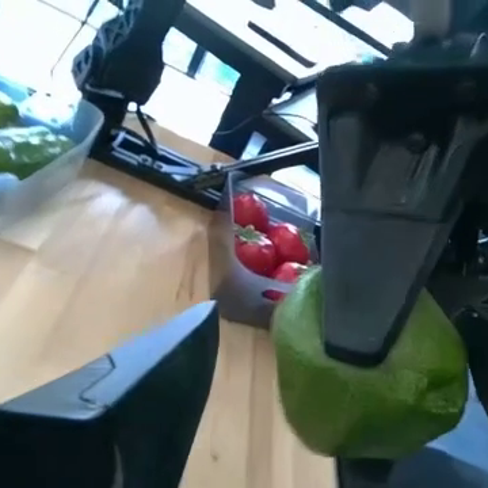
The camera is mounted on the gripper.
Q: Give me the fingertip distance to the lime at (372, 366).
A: That's about 1.0 in.
